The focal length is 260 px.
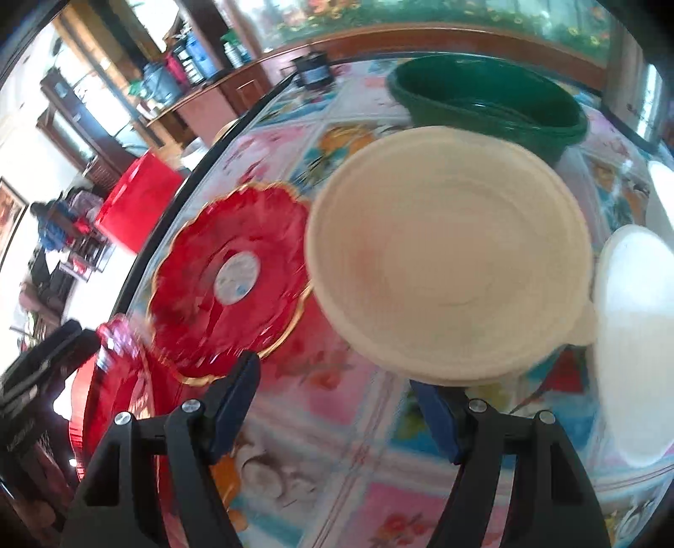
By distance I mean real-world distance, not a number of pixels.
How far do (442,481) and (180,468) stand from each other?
121 millimetres

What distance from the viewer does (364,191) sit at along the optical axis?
0.144 m

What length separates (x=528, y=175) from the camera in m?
0.108

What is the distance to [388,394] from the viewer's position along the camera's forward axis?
0.419 ft

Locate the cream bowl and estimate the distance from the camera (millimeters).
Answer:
(451, 261), 132 millimeters

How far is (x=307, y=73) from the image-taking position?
312 mm

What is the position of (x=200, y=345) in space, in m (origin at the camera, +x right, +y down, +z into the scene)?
(-0.102, 0.045, 0.176)

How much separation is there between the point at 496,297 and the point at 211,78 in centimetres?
148.7

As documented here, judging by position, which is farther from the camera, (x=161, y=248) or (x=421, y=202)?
(x=161, y=248)

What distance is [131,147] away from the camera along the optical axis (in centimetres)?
239.6

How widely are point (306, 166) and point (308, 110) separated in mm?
142

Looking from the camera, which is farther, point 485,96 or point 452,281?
point 485,96

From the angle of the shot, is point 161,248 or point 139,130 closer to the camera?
point 161,248

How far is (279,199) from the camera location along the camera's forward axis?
0.614 ft

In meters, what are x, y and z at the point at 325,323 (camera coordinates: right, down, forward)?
(-0.006, 0.023, 0.158)

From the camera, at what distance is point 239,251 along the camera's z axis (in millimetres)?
207

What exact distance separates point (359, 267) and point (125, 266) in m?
2.469

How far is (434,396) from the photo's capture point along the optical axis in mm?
78
